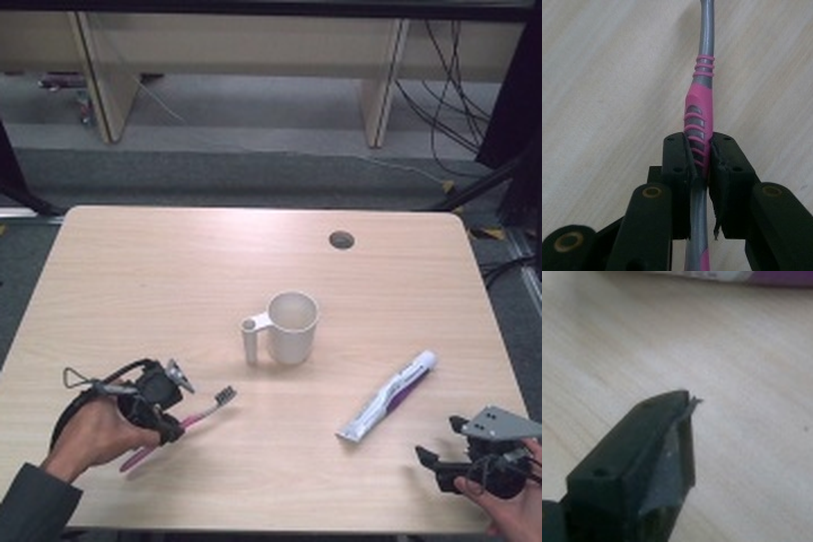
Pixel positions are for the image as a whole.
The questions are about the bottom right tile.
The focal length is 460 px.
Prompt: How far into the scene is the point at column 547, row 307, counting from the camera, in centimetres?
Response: ~17.0 centimetres.

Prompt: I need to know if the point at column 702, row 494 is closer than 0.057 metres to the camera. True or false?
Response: False.

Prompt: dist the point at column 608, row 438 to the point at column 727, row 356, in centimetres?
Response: ~7.3 centimetres.

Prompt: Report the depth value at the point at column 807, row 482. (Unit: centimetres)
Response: ~12.2 centimetres.

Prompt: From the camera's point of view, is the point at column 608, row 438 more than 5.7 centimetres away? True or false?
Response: True.

